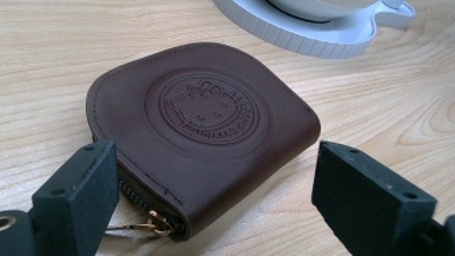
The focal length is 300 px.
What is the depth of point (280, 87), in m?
0.17
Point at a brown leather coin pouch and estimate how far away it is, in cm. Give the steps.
Position in the image: (208, 123)
Edge pixels: (145, 58), (250, 191)
Apparent span = √((250 - 145)² + (191 - 58)²) = 169 px
Physical span ≈ 8.6 cm
Depth = focal length · physical span / apparent span = 300 · 8.6 / 169 = 15.3 cm
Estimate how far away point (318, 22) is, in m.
0.27
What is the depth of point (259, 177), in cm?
13.5
